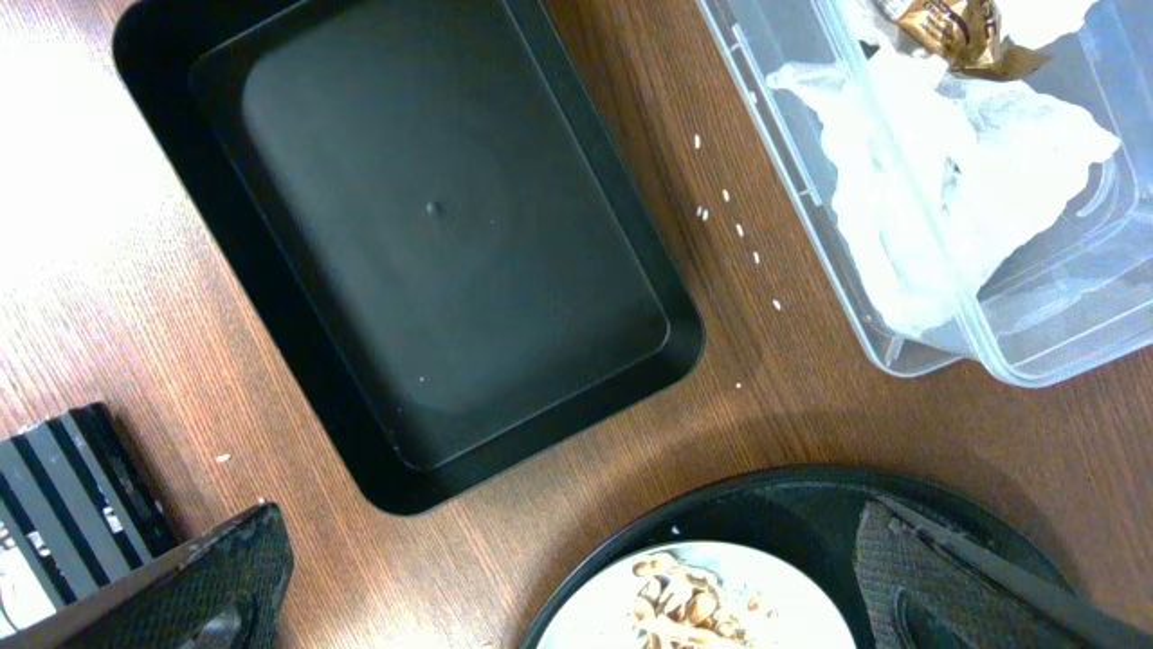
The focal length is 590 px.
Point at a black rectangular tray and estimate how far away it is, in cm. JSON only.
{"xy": [382, 134], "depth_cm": 30.8}
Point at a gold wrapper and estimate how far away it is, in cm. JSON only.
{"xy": [950, 38], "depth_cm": 29.1}
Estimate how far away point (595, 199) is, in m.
0.315
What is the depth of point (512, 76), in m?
0.308
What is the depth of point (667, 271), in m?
0.308
